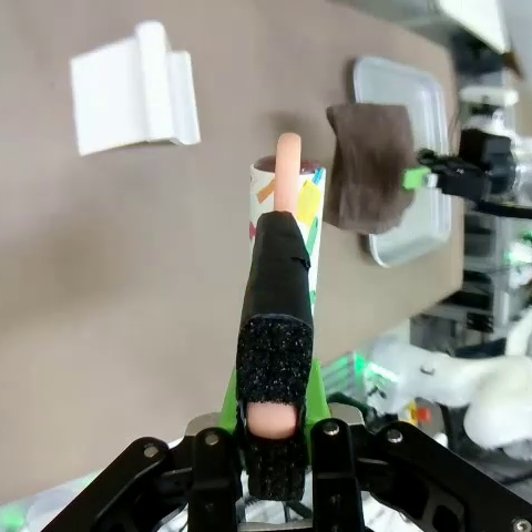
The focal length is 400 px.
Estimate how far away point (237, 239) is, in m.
0.501
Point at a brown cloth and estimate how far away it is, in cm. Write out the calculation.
Location: (367, 202)
Opposite edges: (333, 167), (405, 169)
Size in pixels = √((405 − 333)² + (169 − 167)²) = 72 px
Actual size ≈ 8.3 cm
Distance = focal length × actual size ÷ size in pixels = 400 × 8.3 ÷ 72 = 46.1 cm
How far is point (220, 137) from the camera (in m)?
0.461
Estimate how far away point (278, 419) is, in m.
0.108
